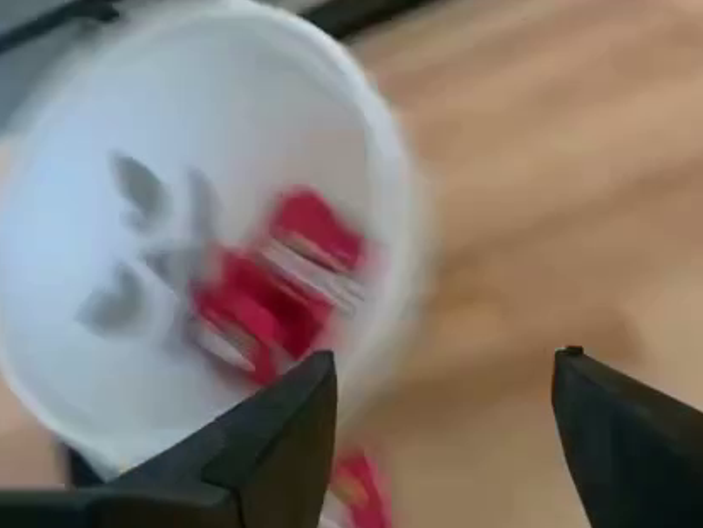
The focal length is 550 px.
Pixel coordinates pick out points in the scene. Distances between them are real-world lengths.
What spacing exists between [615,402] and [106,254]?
204 millimetres

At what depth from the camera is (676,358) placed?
0.712 ft

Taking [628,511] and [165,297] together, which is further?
[165,297]

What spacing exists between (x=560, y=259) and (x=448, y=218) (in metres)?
0.056

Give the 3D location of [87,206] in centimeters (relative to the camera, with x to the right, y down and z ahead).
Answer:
(-10.0, -2.2, 21.9)

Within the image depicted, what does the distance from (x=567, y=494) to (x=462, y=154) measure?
16.1 centimetres

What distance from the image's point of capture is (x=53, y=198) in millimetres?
208

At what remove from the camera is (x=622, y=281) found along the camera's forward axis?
0.757 feet

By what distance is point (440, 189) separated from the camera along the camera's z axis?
267 mm

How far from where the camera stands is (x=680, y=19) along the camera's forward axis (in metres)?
0.247

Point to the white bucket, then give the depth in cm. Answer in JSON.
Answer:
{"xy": [196, 222], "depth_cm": 26.1}

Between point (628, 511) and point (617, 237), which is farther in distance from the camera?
point (617, 237)

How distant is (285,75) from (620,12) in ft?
0.554

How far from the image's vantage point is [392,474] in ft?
0.806

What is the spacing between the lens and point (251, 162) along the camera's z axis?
253 mm

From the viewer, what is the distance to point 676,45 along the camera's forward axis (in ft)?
0.802

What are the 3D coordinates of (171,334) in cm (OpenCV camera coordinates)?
(-7.7, 3.1, 24.4)

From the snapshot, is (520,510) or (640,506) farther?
(520,510)
